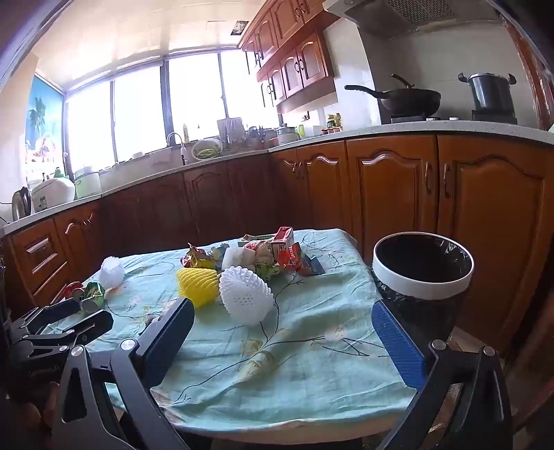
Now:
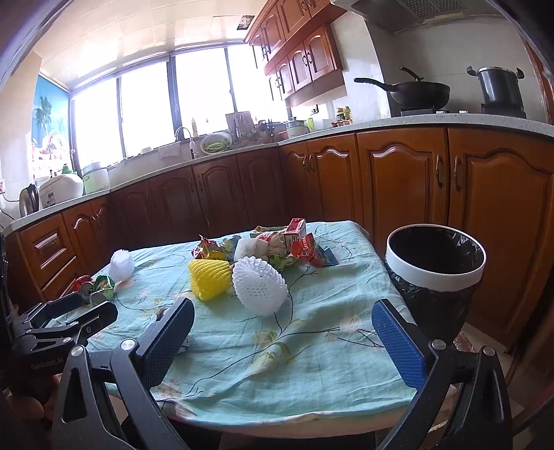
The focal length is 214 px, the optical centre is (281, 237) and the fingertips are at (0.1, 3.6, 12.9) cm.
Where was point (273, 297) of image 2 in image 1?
[259, 306]
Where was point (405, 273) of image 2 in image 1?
[391, 282]
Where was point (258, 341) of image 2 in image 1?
[244, 350]
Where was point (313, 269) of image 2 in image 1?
[299, 278]
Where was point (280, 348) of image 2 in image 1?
[266, 357]
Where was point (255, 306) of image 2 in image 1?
[242, 316]
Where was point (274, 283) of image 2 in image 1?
[259, 292]
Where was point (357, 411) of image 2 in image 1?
[341, 418]
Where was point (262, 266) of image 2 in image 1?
[248, 275]
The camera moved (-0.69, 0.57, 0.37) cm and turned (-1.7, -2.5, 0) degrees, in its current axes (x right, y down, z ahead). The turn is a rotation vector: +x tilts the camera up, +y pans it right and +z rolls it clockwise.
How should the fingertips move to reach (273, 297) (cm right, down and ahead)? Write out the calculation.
In image 1: (259, 306)
Lens distortion: small
Without the rotation = (259, 306) rotated by (1.7, 2.5, 0) degrees = (269, 299)
Disparity in x = 269 - 273 = -4 px, too small to triangulate
Depth by eye ≈ 27.2 cm
Right of the camera ≈ -1.0 cm
Down from the camera ≈ 7.8 cm
Offset = (right, down, depth) - fingertips = (-1.0, 7.8, 27.2) - (0.1, 3.6, 12.9) = (-1.1, 4.2, 14.3) cm
Would closing now pinch that exact spot? no
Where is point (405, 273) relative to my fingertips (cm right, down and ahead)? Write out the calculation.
In image 1: (391, 282)
Lens distortion: too large to triangulate
Depth by eye ≈ 28.2 cm
Right of the camera ≈ 18.9 cm
Down from the camera ≈ 5.5 cm
Offset = (right, down, depth) - fingertips = (18.9, 5.5, 28.2) - (0.1, 3.6, 12.9) = (18.8, 1.9, 15.3) cm
Would closing now pinch that exact spot? no
